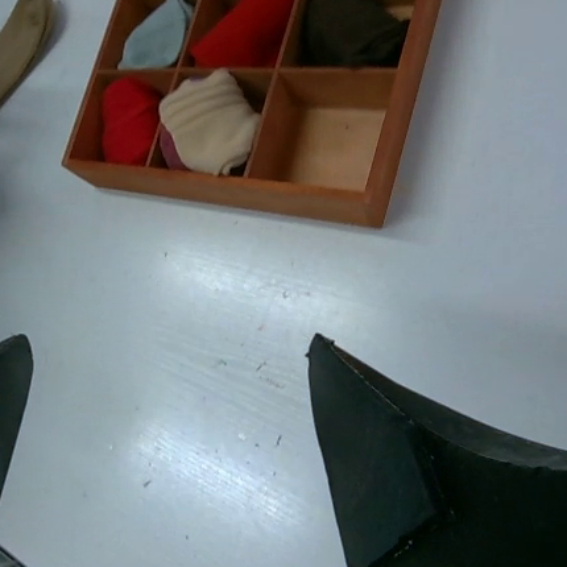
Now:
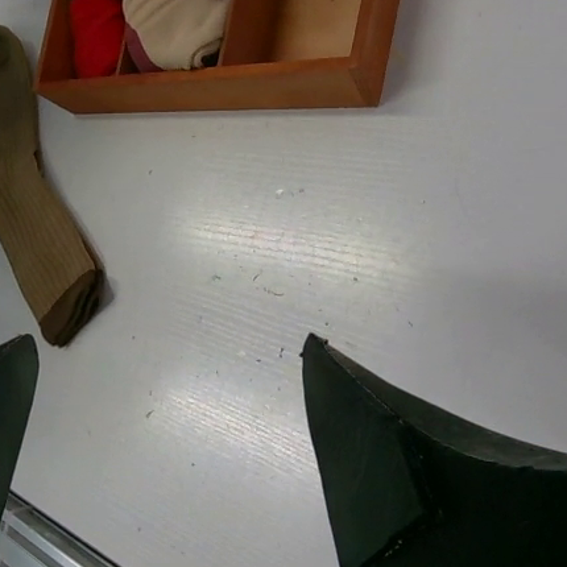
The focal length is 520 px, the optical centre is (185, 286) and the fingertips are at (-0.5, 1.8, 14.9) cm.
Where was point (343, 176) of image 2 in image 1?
[347, 285]
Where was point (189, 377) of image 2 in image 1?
[189, 453]
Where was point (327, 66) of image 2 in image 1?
[344, 196]
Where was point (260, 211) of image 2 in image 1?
[268, 306]
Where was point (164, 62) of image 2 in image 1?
[194, 165]
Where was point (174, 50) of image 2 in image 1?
[205, 158]
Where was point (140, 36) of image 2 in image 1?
[174, 139]
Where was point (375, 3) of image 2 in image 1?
[388, 150]
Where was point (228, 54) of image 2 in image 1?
[254, 167]
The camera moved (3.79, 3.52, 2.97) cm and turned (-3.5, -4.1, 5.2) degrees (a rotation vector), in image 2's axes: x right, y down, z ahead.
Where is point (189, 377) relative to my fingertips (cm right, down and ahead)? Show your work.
In image 1: (189, 453)
Lens distortion: small
Corrected for the turn = (189, 453) rotated by (3.5, 4.1, -5.2) degrees = (239, 417)
Disparity in x = 239 - 189 = 50 px
Pixels from centre = 239 - 185 = 54 px
Depth = (focal length × move right - pixels from centre × move ahead) / disparity = (520 × 3.79 - 54 × 2.97) / 50 = (1970.8 - 160.38) / 50 = 1810.42 / 50 = 36.2 cm
Right of the camera = (x - centre x) × depth / focal length = (189 - 185) × 36.2 / 520 = 0.3 cm
Down from the camera = (y - centre y) × depth / focal length = (377 - 286) × 36.2 / 520 = 6.3 cm
Offset = (right, down, depth) - fingertips = (0.3, 6.3, 36.2) - (-0.5, 1.8, 14.9) = (0.8, 4.5, 21.3) cm
Is that point where the fingertips would close? no
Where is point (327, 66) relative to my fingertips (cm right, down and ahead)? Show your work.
In image 1: (344, 196)
Lens distortion: small
Corrected for the turn = (344, 196) rotated by (3.5, 4.1, -5.2) degrees = (377, 144)
Disparity in y = 144 - 66 = 78 px
Pixels from centre = 144 - 286 = -142 px
Depth = (focal length × move down - pixels from centre × move ahead) / disparity = (520 × 3.52 - (-142) × 2.97) / 78 = (1830.4 - (-421.74)) / 78 = 2252.14 / 78 = 28.9 cm
Right of the camera = (x - centre x) × depth / focal length = (327 - 185) × 28.9 / 520 = 7.9 cm
Down from the camera = (y - centre y) × depth / focal length = (66 - 286) × 28.9 / 520 = -12.2 cm
Offset = (right, down, depth) - fingertips = (7.9, -12.2, 28.9) - (-0.5, 1.8, 14.9) = (8.4, -14.0, 14.0) cm
Is that point where the fingertips would close? no
